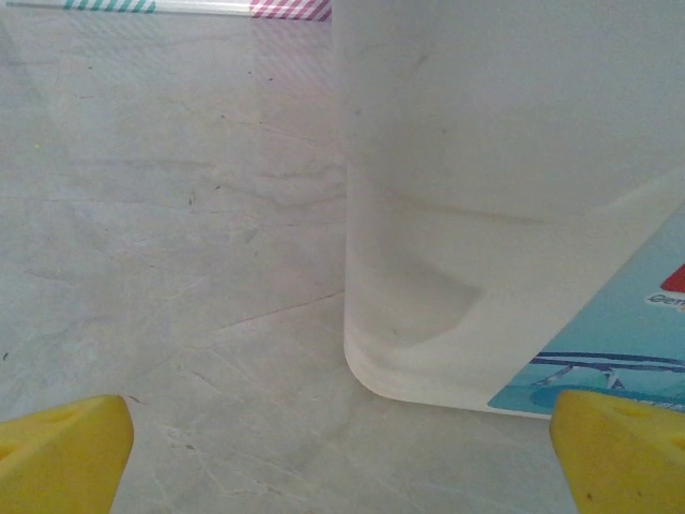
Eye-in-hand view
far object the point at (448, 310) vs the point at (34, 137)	the point at (34, 137)
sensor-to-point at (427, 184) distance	6.4 centimetres
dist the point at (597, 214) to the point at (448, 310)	3.9 centimetres
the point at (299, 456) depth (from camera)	13.8 centimetres
